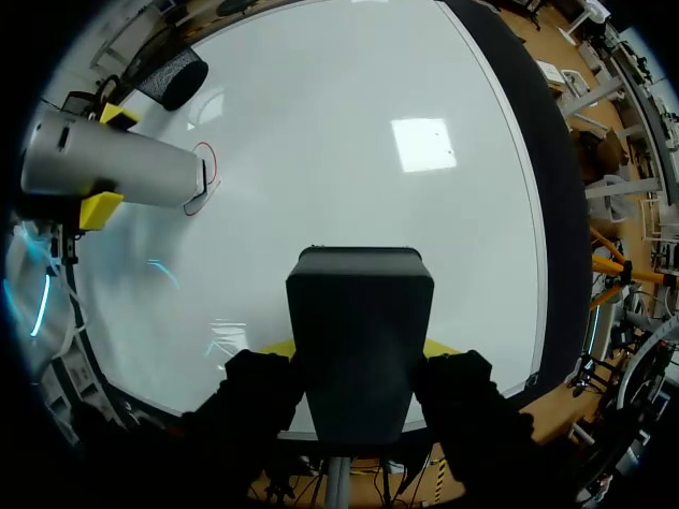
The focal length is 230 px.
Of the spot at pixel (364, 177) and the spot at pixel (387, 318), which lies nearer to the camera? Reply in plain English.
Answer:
I'd say the spot at pixel (387, 318).
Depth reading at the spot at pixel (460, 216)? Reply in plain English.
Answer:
Around 6.8 inches.
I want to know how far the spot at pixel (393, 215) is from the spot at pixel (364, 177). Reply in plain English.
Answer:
Roughly 1.5 inches in a straight line.
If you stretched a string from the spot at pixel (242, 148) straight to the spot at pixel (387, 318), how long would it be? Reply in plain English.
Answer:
Just about 7.9 inches.
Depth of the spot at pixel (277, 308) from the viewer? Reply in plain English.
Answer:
Somewhere near 7.6 inches.
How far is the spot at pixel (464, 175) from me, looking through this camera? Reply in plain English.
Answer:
Its depth is about 6.7 inches.
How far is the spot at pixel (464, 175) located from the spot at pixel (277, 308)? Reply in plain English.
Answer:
Estimated: 8.1 inches.
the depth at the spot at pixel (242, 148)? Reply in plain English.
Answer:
Looks like 7.3 inches.
